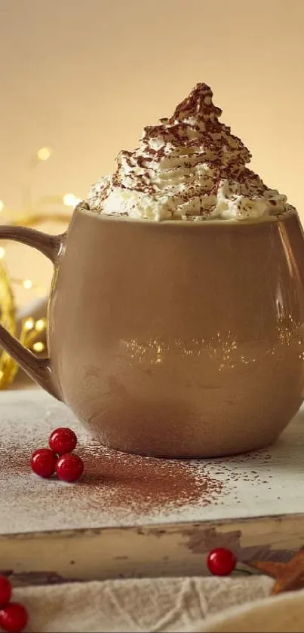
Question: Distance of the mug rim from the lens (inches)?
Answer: 21.2 inches

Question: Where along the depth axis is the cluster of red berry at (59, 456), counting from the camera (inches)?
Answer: 22.0 inches

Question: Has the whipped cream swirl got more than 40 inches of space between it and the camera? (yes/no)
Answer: No

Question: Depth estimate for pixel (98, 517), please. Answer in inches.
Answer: 20.0 inches

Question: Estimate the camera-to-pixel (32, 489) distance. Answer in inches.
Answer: 21.1 inches

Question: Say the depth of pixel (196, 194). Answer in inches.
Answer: 21.4 inches

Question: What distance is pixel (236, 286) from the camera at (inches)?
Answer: 21.3 inches

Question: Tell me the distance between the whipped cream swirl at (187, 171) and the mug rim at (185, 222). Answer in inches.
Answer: 1.0 inches

